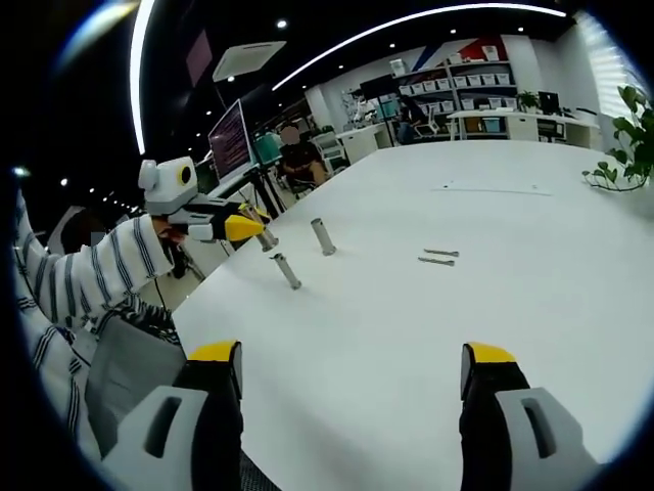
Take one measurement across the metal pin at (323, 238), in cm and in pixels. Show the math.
Actual size ≈ 6.9 cm
Edge pixels: (313, 219), (331, 254)
Size in the image = √((331 - 313)² + (254 - 219)²) = 39 px
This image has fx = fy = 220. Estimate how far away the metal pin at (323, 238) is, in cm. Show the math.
Depth = focal length · actual size / size in the image = 220 · 6.9 / 39 = 38.9 cm
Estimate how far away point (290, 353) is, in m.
0.233
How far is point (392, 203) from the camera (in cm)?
47.0
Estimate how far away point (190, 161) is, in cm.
22.4
